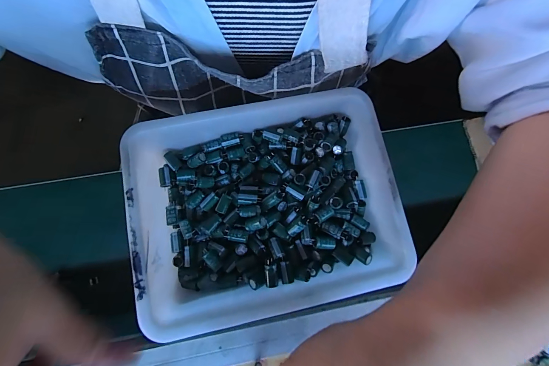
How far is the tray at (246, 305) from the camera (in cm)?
23.3
